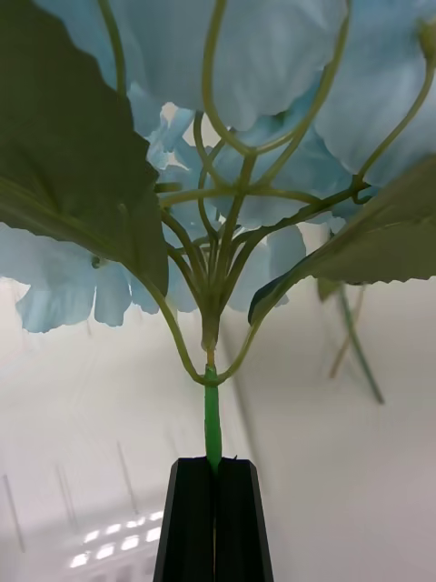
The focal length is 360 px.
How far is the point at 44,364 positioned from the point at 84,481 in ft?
0.392

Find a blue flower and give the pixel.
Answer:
(246,136)

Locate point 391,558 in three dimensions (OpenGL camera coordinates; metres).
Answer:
(0.189, -0.290, -0.381)

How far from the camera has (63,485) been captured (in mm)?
339

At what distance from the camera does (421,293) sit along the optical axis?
0.401m

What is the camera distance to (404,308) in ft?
1.306

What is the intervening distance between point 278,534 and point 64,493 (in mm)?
221

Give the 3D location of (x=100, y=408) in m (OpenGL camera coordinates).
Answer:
(-0.113, -0.115, -0.347)

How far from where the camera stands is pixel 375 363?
39.1 centimetres

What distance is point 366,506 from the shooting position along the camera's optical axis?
381mm

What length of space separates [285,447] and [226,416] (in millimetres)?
72

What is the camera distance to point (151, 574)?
33.9cm

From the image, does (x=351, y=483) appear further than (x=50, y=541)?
Yes

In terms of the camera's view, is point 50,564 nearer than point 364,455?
Yes

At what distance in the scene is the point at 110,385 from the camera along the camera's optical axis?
0.350 meters

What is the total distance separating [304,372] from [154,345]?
0.528 feet

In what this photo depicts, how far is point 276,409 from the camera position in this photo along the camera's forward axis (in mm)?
375
